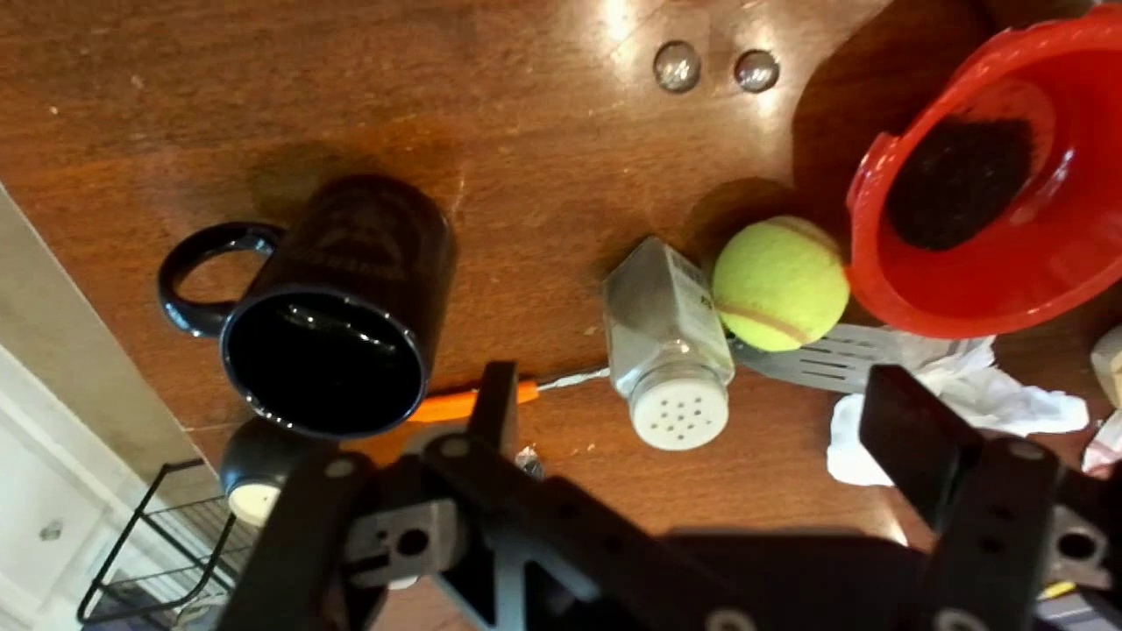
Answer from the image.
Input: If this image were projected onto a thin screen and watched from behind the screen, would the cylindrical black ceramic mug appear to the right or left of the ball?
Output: right
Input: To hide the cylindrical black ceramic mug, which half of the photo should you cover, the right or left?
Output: left
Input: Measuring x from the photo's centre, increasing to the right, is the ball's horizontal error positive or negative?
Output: positive
